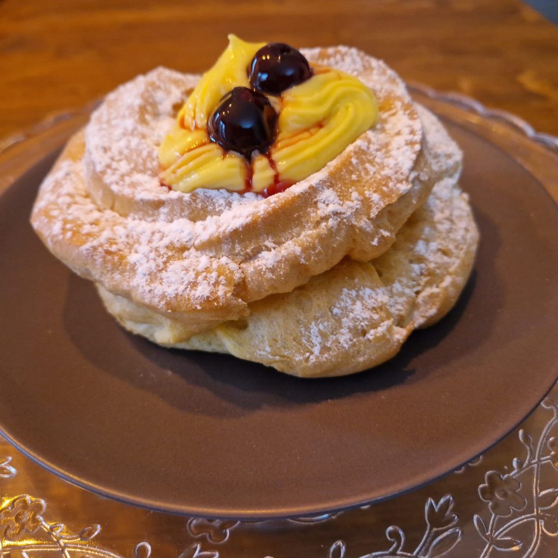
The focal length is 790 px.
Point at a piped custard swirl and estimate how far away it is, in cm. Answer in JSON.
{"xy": [289, 131], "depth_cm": 19.8}
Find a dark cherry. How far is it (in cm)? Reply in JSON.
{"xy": [244, 122], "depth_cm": 19.1}
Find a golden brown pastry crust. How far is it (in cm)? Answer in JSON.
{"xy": [224, 226], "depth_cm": 18.8}
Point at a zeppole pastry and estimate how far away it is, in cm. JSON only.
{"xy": [265, 210], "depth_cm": 18.7}
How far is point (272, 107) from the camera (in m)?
0.200
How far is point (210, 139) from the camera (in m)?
0.200
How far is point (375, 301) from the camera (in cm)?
19.7
